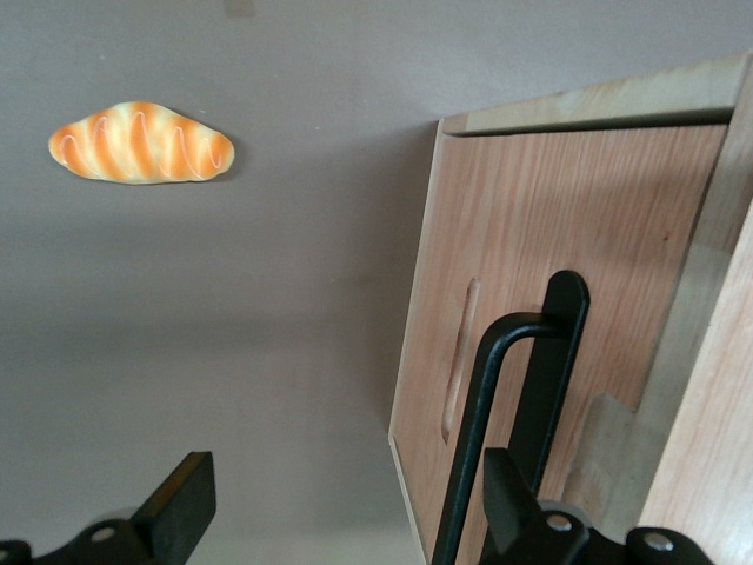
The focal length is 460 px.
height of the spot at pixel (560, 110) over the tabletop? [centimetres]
Its height is 22.1 centimeters.
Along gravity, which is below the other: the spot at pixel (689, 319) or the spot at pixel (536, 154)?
It's the spot at pixel (536, 154).
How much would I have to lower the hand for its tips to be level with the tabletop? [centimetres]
The tips are 29.0 centimeters up.
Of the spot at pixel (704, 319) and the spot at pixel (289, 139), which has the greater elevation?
It's the spot at pixel (704, 319).
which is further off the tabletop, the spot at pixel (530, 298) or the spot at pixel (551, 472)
The spot at pixel (551, 472) is higher.
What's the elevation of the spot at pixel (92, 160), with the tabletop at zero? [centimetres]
It's 3.5 centimeters up.
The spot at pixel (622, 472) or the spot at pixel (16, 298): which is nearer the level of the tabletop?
The spot at pixel (16, 298) is lower.
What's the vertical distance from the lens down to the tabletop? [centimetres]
The camera is at 43.1 centimeters.
